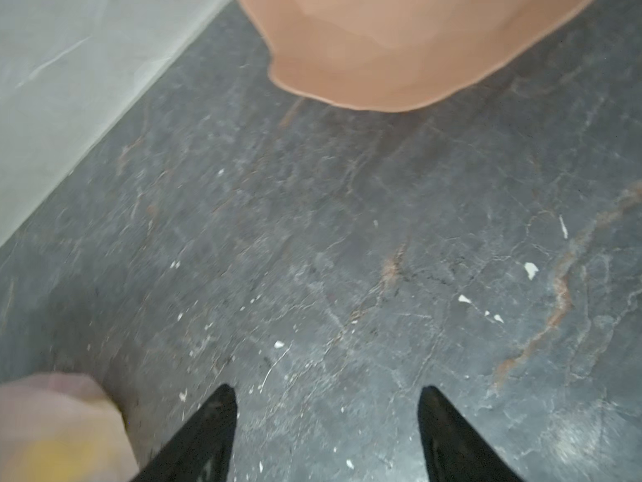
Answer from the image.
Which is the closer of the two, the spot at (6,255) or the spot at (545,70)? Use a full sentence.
Out of the spot at (6,255) and the spot at (545,70), closest to the camera is the spot at (545,70).
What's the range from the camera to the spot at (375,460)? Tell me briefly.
The scene depth at the spot at (375,460) is 217 millimetres.
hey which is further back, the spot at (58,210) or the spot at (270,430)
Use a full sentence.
Between the spot at (58,210) and the spot at (270,430), the object deeper in the scene is the spot at (58,210).
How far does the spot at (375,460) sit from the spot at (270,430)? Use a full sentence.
As the crow flies, the spot at (270,430) to the spot at (375,460) is 95 millimetres.
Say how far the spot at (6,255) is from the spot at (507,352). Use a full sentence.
The distance from the spot at (6,255) to the spot at (507,352) is 678 millimetres.
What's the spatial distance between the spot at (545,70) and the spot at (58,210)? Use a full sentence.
As the crow flies, the spot at (545,70) to the spot at (58,210) is 584 millimetres.
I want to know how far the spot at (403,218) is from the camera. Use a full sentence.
From the viewpoint of this photo, the spot at (403,218) is 226 millimetres away.
